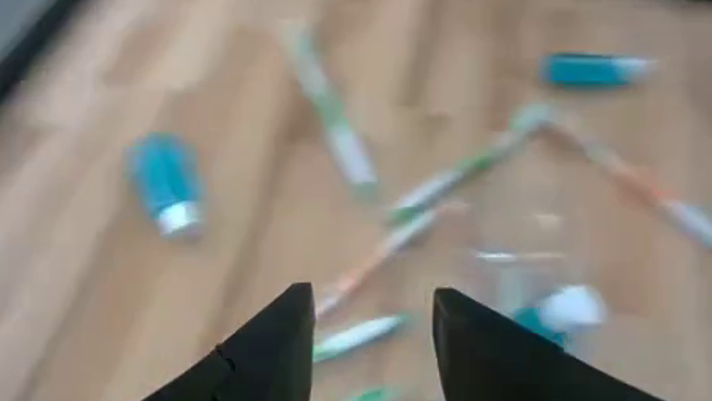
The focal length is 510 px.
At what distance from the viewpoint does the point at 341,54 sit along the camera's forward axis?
490 millimetres

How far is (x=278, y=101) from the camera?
1.472ft

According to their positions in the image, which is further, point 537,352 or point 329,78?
point 329,78

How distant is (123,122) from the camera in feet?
1.36

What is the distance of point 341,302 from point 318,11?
0.31 m

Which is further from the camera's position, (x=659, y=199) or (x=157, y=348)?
(x=659, y=199)

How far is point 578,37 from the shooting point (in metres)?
0.55

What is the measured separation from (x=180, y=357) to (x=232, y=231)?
98 millimetres

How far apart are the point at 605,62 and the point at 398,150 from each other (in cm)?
23.4

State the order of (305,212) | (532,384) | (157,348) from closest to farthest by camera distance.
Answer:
(532,384), (157,348), (305,212)

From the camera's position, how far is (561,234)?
0.42 meters

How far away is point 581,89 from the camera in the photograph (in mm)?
508

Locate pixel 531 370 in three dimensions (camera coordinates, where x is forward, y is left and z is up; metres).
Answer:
(0.069, -0.024, -0.023)

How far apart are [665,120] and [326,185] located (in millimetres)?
336

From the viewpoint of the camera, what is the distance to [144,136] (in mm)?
410

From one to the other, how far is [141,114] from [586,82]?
413 mm

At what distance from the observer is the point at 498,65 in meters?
0.51

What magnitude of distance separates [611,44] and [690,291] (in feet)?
0.90

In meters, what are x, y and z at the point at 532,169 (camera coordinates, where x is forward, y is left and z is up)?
(0.447, -0.151, 0.026)

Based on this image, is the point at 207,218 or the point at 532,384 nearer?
the point at 532,384

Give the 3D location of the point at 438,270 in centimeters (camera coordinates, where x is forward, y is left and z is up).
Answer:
(38.4, -6.0, -5.3)

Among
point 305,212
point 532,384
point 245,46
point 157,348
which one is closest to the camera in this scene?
point 532,384

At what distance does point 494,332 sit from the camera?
82 mm
